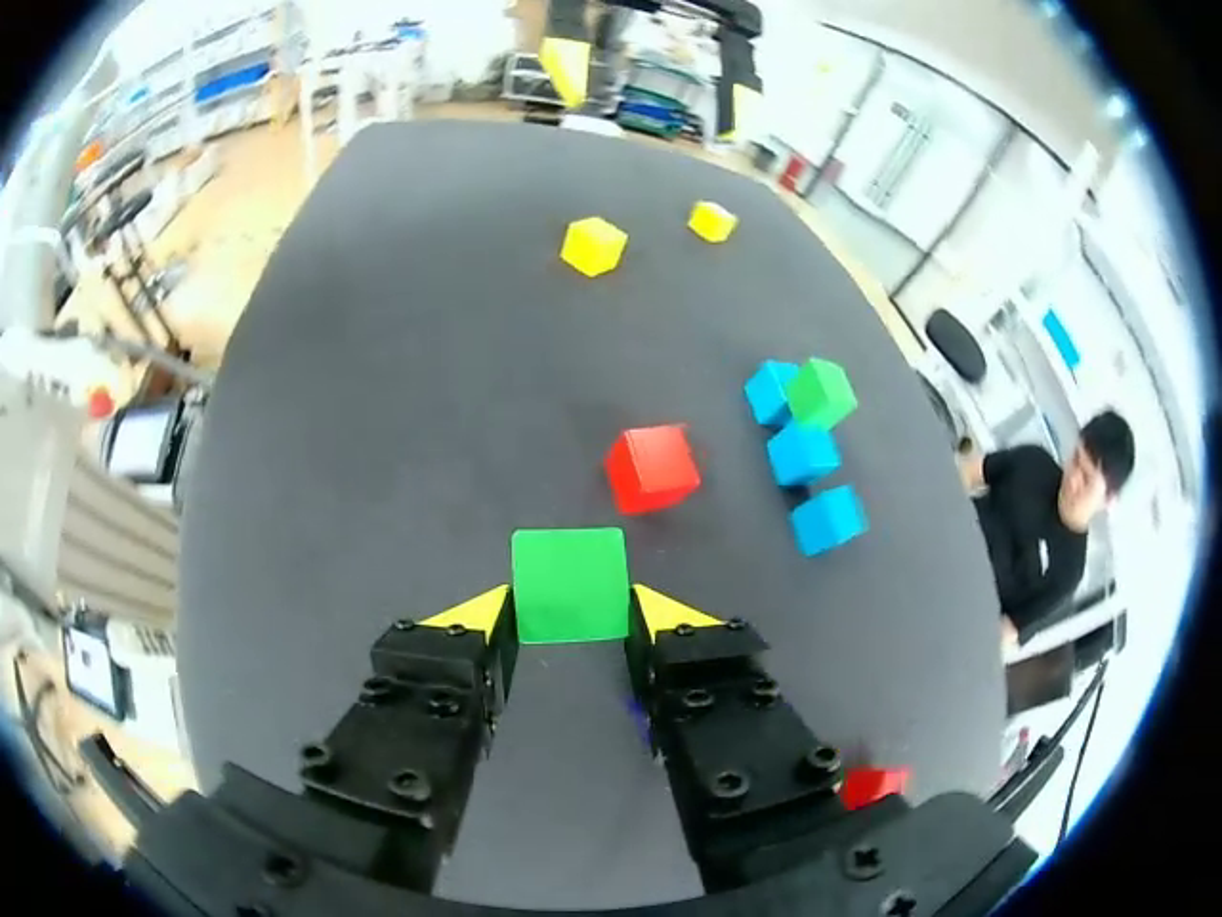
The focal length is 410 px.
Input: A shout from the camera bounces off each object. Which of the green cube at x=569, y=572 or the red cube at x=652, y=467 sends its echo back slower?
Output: the red cube
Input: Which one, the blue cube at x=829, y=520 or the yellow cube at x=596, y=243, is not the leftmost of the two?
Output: the blue cube
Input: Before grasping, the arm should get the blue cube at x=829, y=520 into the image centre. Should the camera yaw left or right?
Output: right
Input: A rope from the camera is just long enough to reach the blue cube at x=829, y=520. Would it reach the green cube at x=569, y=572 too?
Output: yes
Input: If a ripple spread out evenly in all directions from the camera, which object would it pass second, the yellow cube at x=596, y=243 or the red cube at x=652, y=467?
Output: the yellow cube
